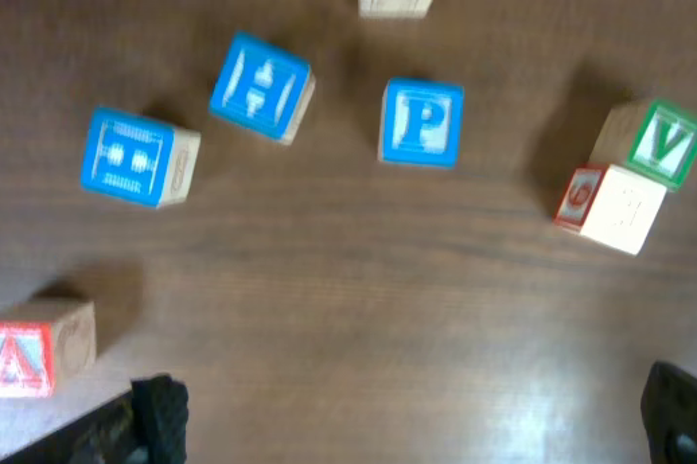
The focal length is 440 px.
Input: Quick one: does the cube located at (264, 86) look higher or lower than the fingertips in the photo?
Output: Higher.
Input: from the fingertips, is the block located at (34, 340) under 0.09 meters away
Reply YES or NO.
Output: NO.
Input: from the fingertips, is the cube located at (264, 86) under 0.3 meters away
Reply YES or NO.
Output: YES.
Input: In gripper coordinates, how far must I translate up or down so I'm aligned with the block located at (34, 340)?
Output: 0.039 meters down.
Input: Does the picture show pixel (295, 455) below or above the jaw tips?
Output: Below.
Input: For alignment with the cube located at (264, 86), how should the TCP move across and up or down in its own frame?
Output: 0.051 meters left; 0.053 meters up.
